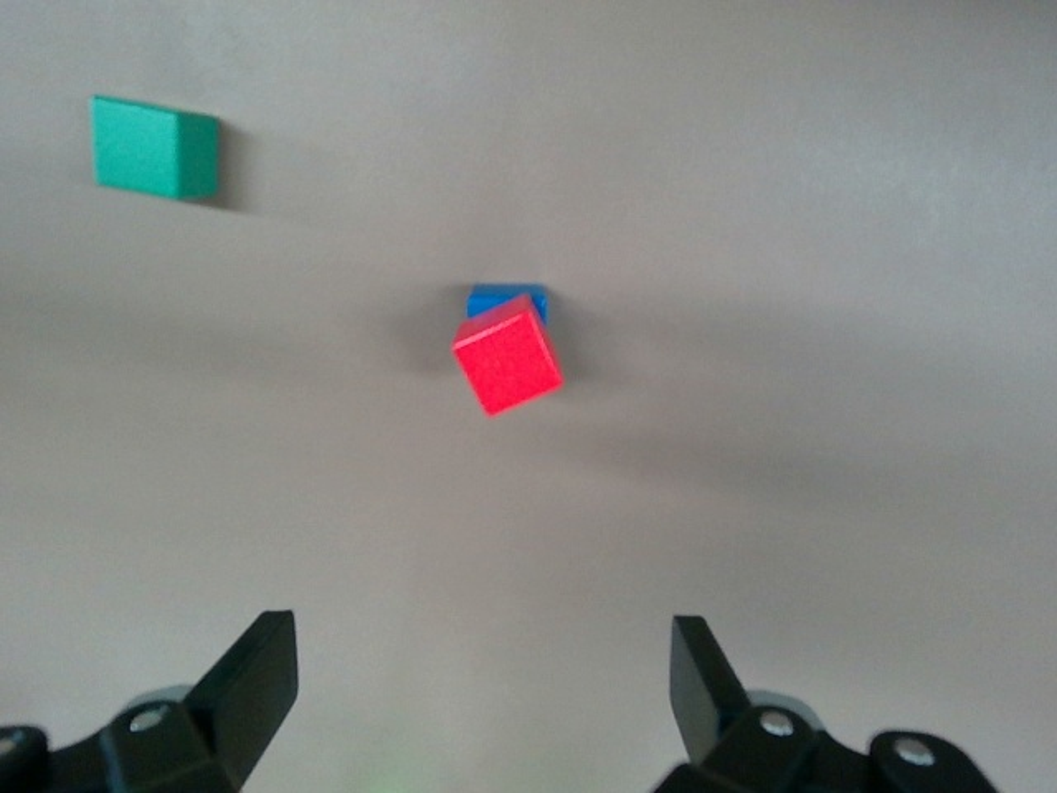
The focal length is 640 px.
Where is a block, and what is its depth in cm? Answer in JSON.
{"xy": [156, 149], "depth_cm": 36.6}
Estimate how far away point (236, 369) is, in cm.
46.6
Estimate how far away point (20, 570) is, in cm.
52.6
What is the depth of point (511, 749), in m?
0.60
